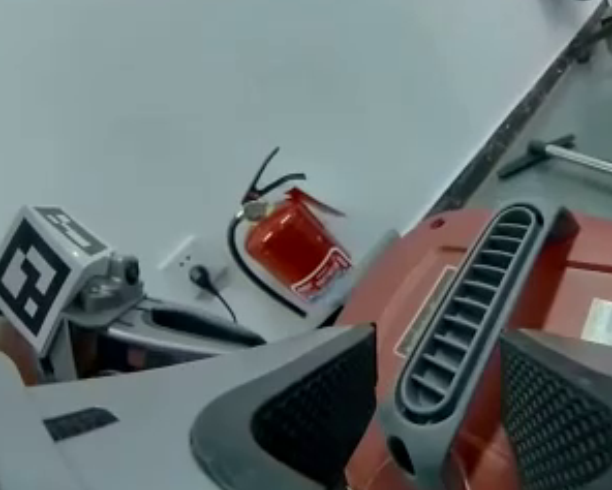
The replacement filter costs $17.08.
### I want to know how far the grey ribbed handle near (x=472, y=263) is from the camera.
121 mm

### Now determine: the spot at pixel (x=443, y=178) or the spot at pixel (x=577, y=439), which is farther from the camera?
the spot at pixel (x=443, y=178)

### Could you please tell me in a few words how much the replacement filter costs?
It costs $17.08.

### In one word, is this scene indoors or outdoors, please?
Indoors

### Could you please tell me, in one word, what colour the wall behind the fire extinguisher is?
White

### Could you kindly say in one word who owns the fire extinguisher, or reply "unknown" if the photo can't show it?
Unknown

